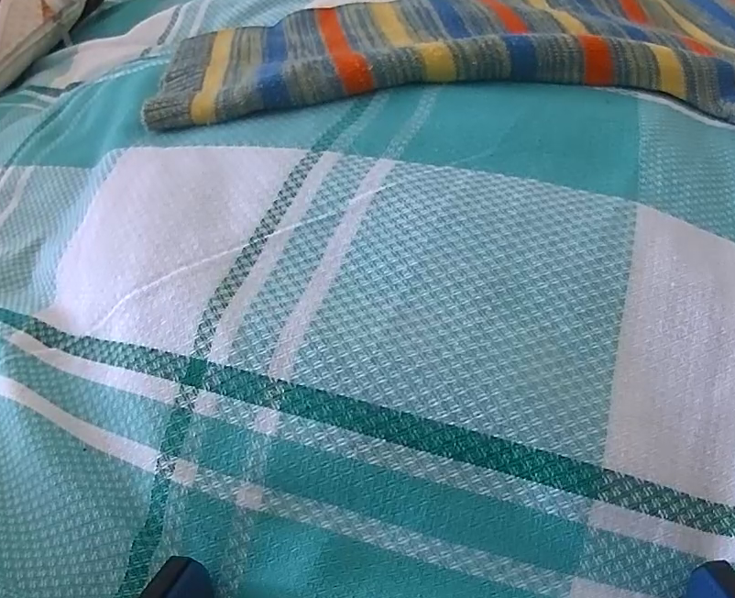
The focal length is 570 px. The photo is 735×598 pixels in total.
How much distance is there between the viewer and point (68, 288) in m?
0.156

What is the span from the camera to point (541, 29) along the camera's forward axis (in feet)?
0.716

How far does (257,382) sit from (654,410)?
0.268ft

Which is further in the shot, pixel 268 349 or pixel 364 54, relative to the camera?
pixel 364 54

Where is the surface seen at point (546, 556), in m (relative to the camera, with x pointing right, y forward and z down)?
(0.030, 0.085, 0.043)

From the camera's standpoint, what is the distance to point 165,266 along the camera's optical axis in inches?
5.83

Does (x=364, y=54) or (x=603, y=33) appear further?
(x=603, y=33)

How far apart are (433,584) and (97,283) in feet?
0.408

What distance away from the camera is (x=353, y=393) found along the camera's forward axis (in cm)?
11.2

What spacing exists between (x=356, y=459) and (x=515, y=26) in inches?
7.99

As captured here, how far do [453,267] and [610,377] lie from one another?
0.144ft

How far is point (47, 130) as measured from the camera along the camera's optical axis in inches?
9.50

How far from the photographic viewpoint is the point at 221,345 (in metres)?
0.126

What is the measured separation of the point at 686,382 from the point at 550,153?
81 mm

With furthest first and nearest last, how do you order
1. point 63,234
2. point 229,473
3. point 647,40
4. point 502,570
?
point 647,40
point 63,234
point 229,473
point 502,570

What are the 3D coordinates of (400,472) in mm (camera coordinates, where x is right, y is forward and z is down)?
(6, 99, 32)

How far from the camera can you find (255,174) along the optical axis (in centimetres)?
16.7

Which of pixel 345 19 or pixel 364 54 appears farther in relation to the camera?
pixel 345 19

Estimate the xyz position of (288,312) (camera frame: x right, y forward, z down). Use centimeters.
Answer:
(-1.8, 12.8, 0.3)

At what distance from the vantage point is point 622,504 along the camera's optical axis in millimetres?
88

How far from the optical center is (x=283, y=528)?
96 mm

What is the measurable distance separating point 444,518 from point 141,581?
60 millimetres

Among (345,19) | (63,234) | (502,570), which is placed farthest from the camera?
(345,19)
